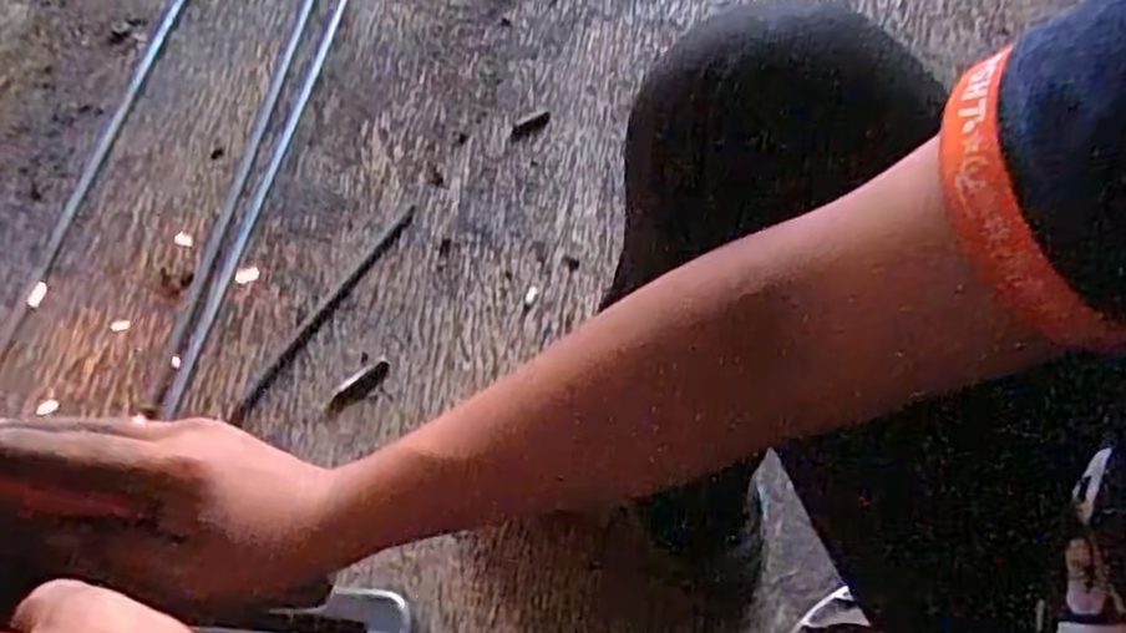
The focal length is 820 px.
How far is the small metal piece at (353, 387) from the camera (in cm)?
77.8
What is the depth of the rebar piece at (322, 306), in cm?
82.8
